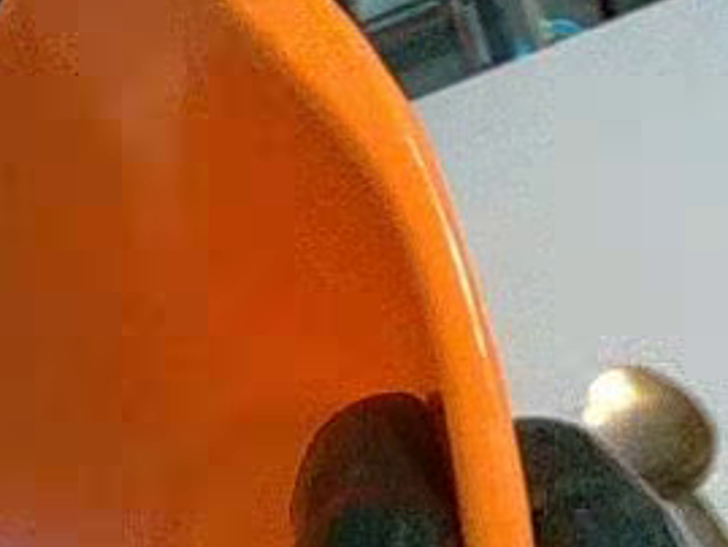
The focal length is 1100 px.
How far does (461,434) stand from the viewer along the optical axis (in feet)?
0.223

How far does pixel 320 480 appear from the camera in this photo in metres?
0.075

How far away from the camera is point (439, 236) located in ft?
0.238

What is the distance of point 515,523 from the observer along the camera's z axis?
65mm

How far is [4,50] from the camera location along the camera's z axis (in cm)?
13.4

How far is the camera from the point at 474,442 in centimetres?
6.7

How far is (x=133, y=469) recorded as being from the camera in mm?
175

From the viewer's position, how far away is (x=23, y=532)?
0.185 m

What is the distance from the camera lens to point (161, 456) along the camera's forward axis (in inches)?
6.75
